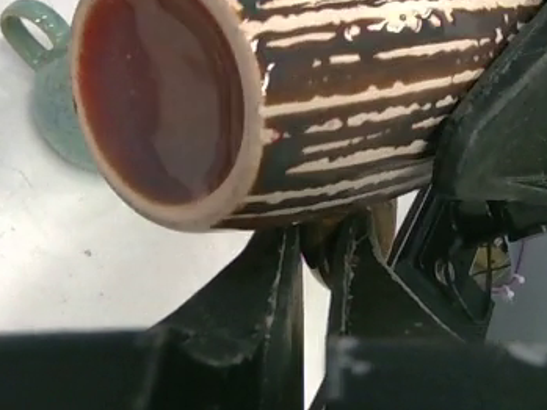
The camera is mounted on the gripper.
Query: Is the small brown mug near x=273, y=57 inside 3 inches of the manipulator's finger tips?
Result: yes
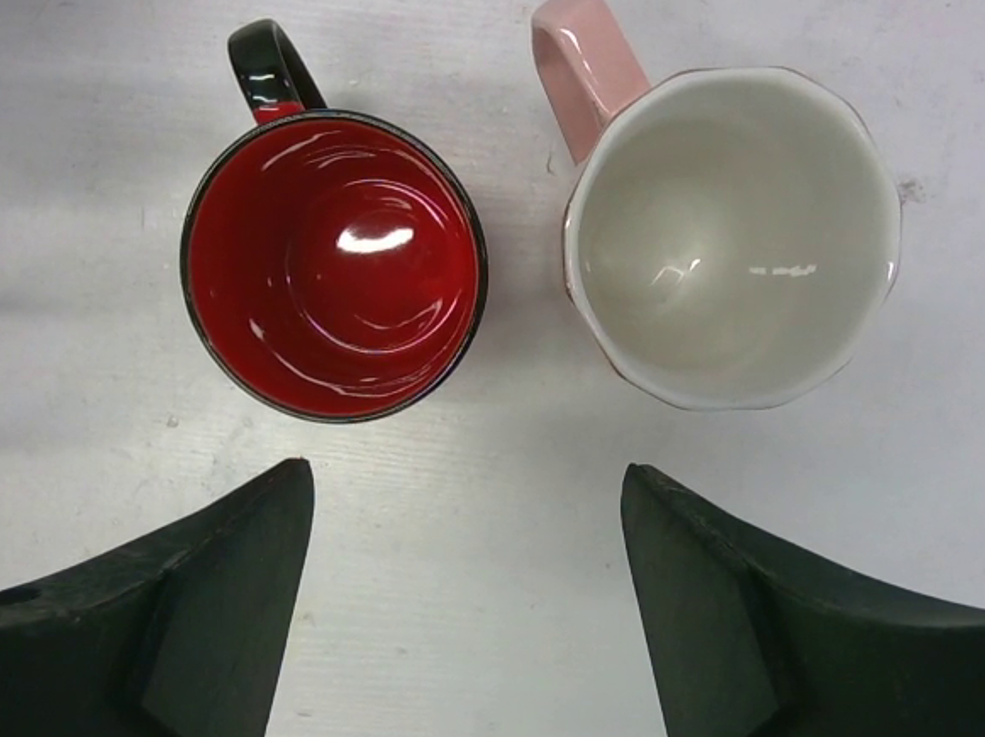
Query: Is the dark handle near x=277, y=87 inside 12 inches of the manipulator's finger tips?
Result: yes
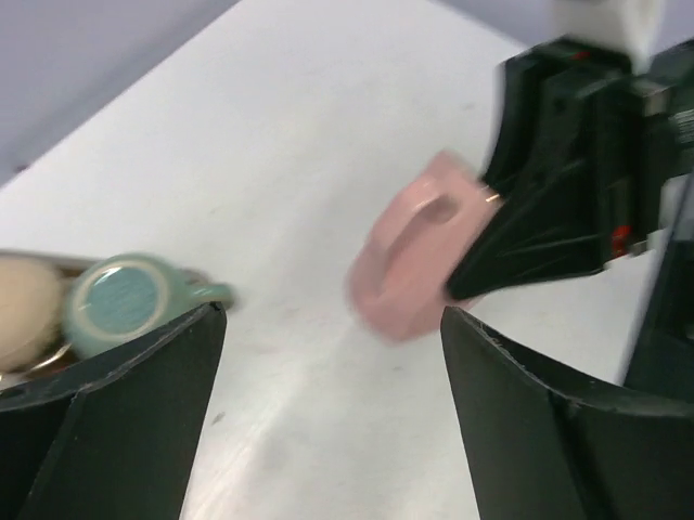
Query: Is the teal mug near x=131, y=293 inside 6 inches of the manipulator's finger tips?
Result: no
